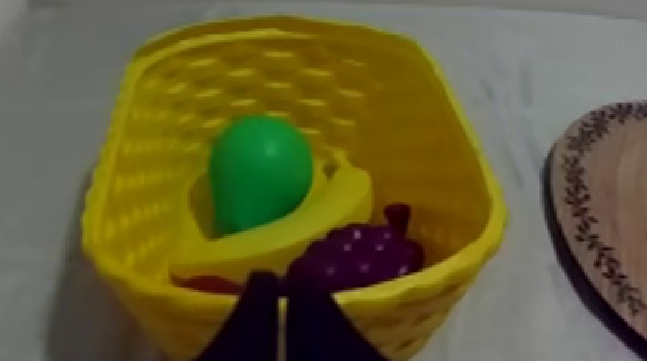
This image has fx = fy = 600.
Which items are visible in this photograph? The photograph shows a yellow basket containing a green pear-shaped object, a banana, purple grapes and a partly hidden red object, beside a round wooden board with a dark patterned rim.
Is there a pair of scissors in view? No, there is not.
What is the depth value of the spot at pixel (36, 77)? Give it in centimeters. 54.5
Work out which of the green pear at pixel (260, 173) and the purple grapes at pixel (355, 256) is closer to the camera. purple grapes
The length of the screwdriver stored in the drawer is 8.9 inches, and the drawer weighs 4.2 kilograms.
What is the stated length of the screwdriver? 8.9 inches
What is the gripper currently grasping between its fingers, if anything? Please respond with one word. Nothing
